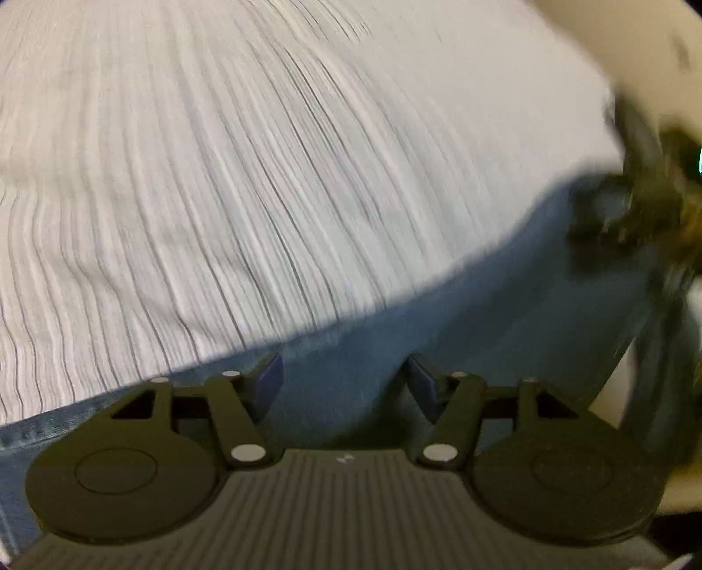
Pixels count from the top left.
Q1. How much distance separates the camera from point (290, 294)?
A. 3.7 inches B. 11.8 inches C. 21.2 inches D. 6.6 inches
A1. D.

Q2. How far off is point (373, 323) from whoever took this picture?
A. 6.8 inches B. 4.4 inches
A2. A.

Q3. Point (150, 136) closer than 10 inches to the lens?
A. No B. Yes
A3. B.

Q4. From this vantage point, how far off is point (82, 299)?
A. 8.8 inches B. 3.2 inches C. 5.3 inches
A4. C.

